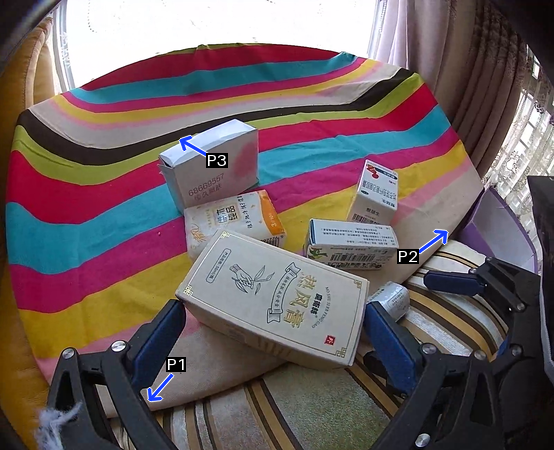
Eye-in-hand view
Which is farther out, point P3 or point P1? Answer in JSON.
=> {"value": "point P3"}
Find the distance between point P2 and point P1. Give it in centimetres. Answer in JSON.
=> {"value_cm": 34.7}
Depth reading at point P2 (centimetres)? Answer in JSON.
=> {"value_cm": 20.9}
